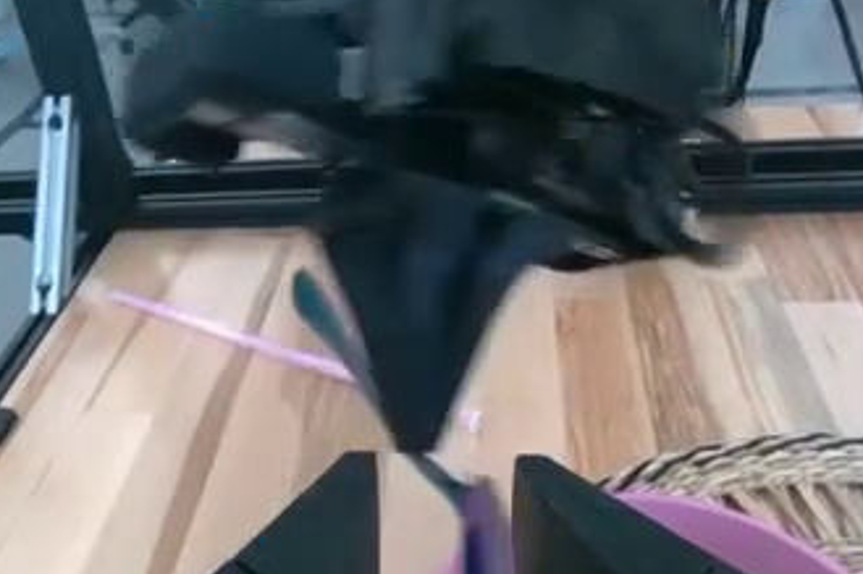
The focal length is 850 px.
the pink straw L/R: left
TCP to the pink straw along tool axis: 37.7 cm
